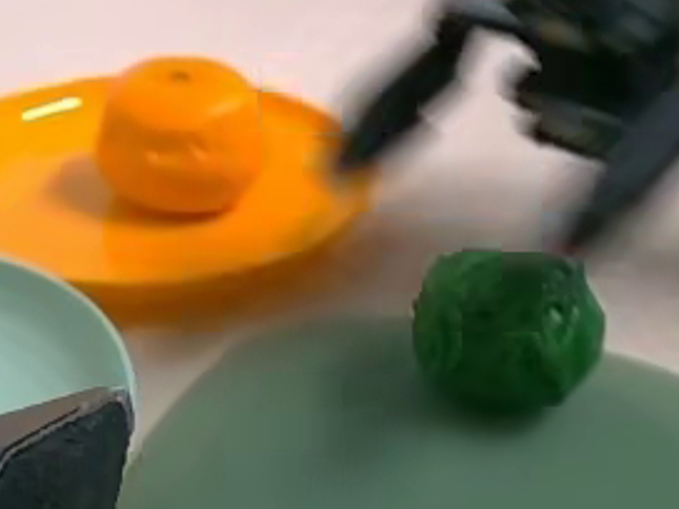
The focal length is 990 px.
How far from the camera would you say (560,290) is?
11.83 inches

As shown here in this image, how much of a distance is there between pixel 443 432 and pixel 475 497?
3.0 centimetres

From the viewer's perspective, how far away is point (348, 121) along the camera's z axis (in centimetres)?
33.1

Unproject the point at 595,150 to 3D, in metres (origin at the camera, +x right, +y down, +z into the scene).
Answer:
(0.084, -0.034, 0.325)

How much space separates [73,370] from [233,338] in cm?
5.9

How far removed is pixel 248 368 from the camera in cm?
33.5

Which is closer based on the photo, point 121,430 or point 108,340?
point 121,430

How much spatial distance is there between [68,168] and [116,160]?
0.211 ft

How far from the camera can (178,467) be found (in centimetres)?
29.3

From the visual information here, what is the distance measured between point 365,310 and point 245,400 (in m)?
0.069

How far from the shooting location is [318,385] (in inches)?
12.86

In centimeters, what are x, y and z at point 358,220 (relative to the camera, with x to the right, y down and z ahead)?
(0.8, -1.4, 42.8)

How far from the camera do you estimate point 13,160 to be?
1.526ft

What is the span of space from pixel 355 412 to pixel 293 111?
0.207 metres

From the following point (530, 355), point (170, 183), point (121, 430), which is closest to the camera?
point (121, 430)

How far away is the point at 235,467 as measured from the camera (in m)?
0.293

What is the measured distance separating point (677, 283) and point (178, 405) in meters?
0.204

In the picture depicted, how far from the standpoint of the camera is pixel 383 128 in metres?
0.328

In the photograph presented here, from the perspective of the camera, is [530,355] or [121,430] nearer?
[121,430]

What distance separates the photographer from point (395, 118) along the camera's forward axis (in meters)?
0.328

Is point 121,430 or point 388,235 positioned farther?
point 388,235

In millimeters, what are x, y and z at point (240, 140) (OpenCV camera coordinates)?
(-40, -46, 408)

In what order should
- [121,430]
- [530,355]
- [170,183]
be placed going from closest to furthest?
[121,430] → [530,355] → [170,183]
